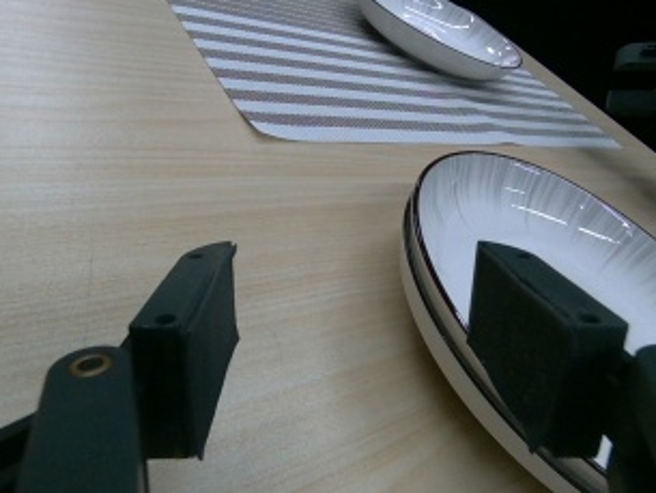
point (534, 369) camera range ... 7.9 cm
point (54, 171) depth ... 16.8 cm
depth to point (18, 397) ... 11.4 cm
